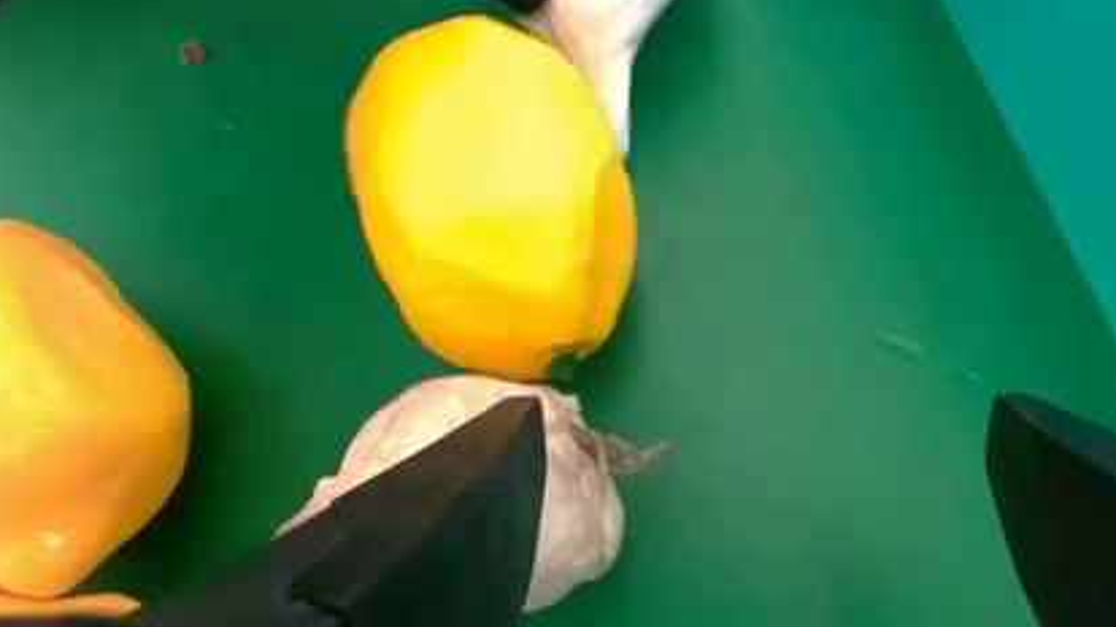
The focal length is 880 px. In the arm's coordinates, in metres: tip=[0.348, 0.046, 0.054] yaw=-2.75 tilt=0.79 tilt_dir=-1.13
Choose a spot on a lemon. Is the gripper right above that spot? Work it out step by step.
Lemon: pixel (493, 198)
Going straight down, the gripper lands at: (749, 533)
Offset right in the picture ≈ -0.042 m
Offset up in the picture ≈ 0.047 m
Picture right, in the arm's axes = (cos(yaw), sin(yaw)) = (cos(-2.75), sin(-2.75)) = (-0.924, -0.382)
Picture up, in the arm's axes = (-sin(yaw), cos(yaw)) = (0.382, -0.924)
Move = offset right × picture right + offset up × picture up = -0.042 × (-0.924, -0.382) + 0.047 × (0.382, -0.924) = (0.057, -0.027) m
New position = tip + move = (0.348, 0.046) + (0.057, -0.027) = (0.405, 0.019) m
Distance to move = √(0.057² + (-0.027)²) = 0.063 m
Lined up (within 0.02 m)? 0.063 ≥ 0.02, so no
